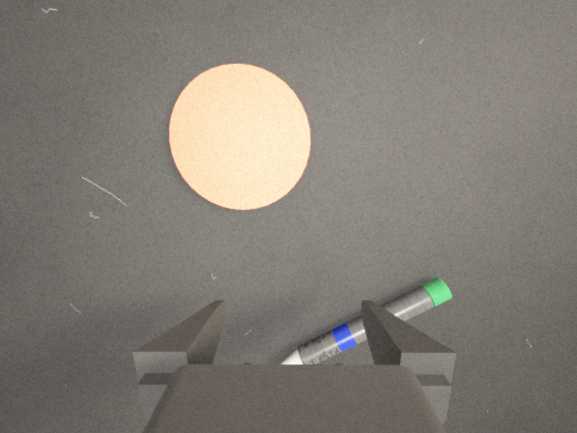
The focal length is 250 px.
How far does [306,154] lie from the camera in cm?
15.6

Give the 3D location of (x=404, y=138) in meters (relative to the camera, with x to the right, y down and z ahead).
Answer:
(0.074, -0.050, 0.159)

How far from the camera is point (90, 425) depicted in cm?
21.2

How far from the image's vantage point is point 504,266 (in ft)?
0.60

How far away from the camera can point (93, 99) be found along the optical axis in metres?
0.15

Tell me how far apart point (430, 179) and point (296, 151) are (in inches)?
3.59

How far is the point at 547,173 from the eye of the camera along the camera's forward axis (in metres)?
0.17

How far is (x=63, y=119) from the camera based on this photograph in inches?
5.94

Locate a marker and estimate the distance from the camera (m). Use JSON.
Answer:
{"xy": [355, 328], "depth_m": 0.179}

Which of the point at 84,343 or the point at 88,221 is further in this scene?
the point at 84,343

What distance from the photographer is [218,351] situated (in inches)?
7.73

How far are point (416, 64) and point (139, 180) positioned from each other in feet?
0.61

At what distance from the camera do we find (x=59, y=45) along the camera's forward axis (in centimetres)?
14.1

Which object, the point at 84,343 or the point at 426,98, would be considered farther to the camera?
the point at 84,343

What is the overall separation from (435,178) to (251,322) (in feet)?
0.54

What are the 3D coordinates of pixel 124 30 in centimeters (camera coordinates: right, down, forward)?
(-9.3, -10.5, 14.0)

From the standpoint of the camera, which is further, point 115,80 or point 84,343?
point 84,343

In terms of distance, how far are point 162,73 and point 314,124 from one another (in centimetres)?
9.4

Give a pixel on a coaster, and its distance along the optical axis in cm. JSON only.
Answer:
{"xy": [240, 136], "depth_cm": 15.2}
